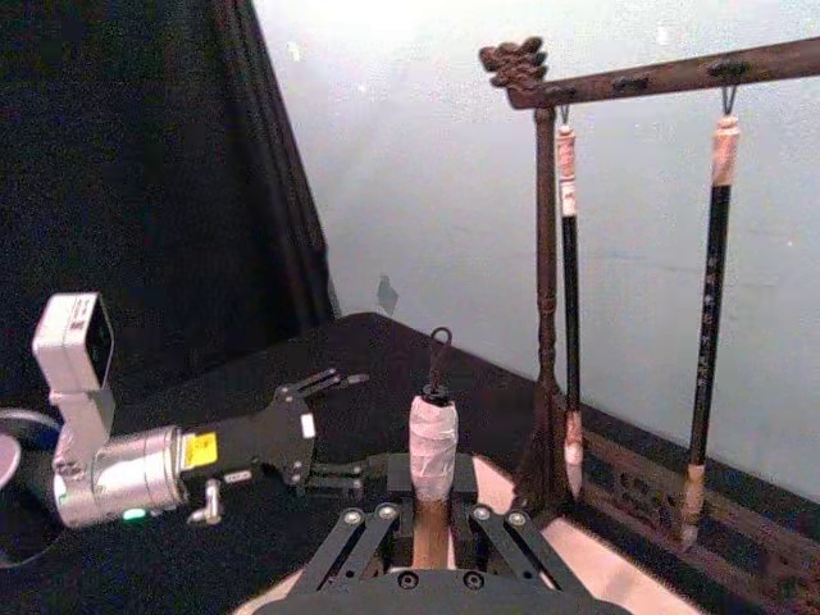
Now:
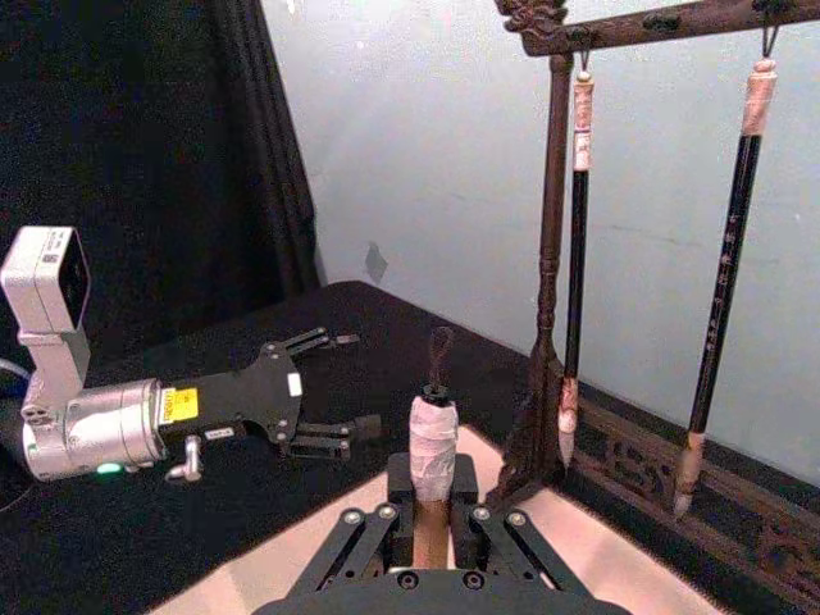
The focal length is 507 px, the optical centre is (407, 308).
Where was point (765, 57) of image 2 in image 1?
[727, 114]
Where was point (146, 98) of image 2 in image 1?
[161, 148]
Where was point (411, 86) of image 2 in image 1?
[412, 127]
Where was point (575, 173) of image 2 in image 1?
[564, 219]
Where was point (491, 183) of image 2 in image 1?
[492, 217]
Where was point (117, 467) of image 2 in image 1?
[142, 512]
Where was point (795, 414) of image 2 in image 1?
[803, 437]
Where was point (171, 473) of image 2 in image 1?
[192, 517]
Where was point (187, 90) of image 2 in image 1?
[199, 138]
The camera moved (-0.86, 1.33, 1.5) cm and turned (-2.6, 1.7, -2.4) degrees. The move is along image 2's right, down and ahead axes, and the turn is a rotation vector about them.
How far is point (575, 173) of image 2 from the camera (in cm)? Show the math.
Same point in image 1: (564, 219)
Lens distortion: small
Corrected for the turn = (564, 219) rotated by (2.6, -1.7, 2.4) degrees = (553, 202)
Disparity in y = 202 - 173 = 29 px
Pixels from centre = 202 - 308 = -106 px
Depth = (focal length · move down - pixels from centre · move ahead) / disparity = (507 · 1.33 - (-106) · 1.5) / 29 = (674.31 - (-159)) / 29 = 833.31 / 29 = 28.7 cm
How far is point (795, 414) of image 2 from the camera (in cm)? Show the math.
Same point in image 1: (803, 437)
Lens distortion: small
Corrected for the turn = (803, 437) rotated by (2.6, -1.7, 2.4) degrees = (770, 426)
Disparity in x = 770 - 795 = -25 px
Pixels from centre = 770 - 407 = 363 px
Depth = (focal length · move right - pixels from centre · move ahead) / disparity = (507 · (-0.86) - 363 · 1.5) / (-25) = (-436.02 - 544.5) / (-25) = -980.52 / (-25) = 39.2 cm
